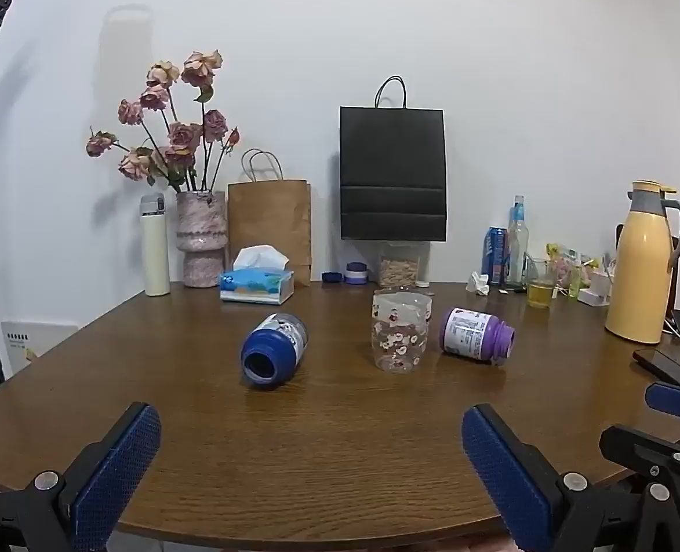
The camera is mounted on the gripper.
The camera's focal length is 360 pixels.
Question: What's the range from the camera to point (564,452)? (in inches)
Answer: 10.0

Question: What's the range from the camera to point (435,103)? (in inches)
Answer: 34.9

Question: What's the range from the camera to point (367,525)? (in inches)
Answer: 7.6

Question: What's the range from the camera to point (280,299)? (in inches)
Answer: 27.5

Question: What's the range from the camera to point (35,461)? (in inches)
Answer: 7.4

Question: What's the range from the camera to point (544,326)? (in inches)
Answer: 24.2

